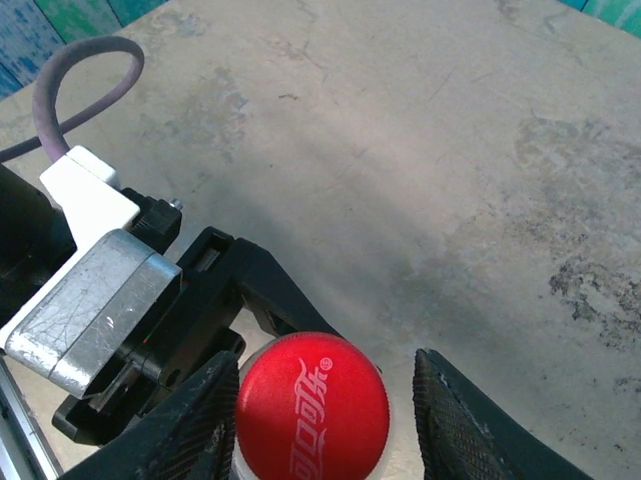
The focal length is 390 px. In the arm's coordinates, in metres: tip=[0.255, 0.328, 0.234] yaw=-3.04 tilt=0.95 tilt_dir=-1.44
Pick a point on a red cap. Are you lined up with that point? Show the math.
Red cap: at (312, 407)
Where the gripper would land if lowered vertically: (326, 371)
Error right in the image ~ -0.003 m
Error up in the image ~ -0.010 m
Image right, in the arm's axes = (cos(yaw), sin(yaw)) = (cos(-3.04), sin(-3.04)) = (-0.995, -0.101)
Image up, in the arm's axes = (-sin(yaw), cos(yaw)) = (0.101, -0.995)
Move = error right * image right + error up * image up = -0.003 * (-0.995, -0.101) + (-0.010) * (0.101, -0.995) = (0.002, 0.010) m
New position = tip + move = (0.255, 0.328) + (0.002, 0.010) = (0.257, 0.338) m
Length of the move = sqrt(0.002**2 + 0.010**2) = 0.010 m
Lined up (within 0.02 m)? 0.010 < 0.02, so yes
